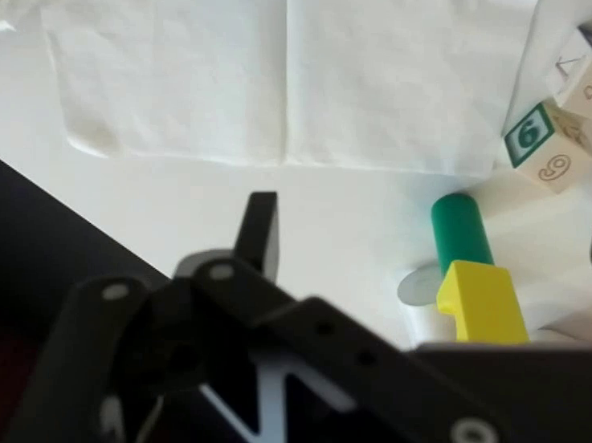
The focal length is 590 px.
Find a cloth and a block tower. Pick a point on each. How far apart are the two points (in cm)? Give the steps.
Cloth: at (167, 54), depth ≈ 30.8 cm
Block tower: at (487, 302), depth ≈ 28.4 cm
Difference across the image ≈ 20.3 cm
Depth difference = 30.8 - 28.4 = 2.4 cm
Total distance = √(difference across the image² + depth difference²) = √(20.3² + 2.4²) = 20.4 cm
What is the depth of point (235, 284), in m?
0.112
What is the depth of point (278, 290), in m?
0.109
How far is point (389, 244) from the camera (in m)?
0.378
